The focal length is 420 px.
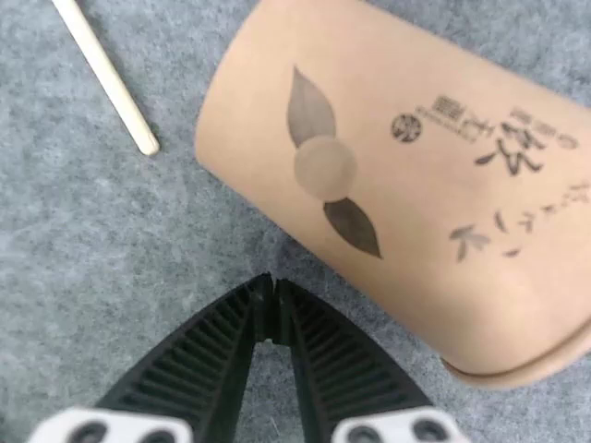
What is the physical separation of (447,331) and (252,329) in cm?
5.0

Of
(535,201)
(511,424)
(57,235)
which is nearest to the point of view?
(535,201)

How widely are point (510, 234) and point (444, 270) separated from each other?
0.014m

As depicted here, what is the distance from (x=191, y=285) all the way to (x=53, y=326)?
4.1 centimetres

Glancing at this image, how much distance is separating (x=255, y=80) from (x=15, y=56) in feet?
0.300

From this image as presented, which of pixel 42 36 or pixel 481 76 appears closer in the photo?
pixel 481 76

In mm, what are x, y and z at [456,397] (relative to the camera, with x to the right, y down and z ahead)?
(52, 60, 143)

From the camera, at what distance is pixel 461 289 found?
81 mm

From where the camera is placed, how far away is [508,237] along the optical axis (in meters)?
0.076

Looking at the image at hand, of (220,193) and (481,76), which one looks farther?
(220,193)

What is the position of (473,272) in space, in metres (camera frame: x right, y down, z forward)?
(0.032, 0.010, 0.079)

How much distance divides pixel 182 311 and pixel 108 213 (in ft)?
0.122

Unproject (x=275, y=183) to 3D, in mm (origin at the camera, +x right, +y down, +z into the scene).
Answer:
(-6, -8, 90)

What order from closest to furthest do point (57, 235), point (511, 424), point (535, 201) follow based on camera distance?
1. point (535, 201)
2. point (57, 235)
3. point (511, 424)

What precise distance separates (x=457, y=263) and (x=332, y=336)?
3.4cm

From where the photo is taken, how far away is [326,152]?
82 millimetres

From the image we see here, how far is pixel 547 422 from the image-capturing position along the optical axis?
0.148 meters

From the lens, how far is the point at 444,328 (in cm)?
8.8

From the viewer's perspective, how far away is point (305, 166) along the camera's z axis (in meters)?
0.085

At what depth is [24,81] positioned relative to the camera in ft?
0.413

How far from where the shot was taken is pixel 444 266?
0.081 meters

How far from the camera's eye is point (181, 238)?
0.130 metres

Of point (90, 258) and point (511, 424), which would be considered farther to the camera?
point (511, 424)
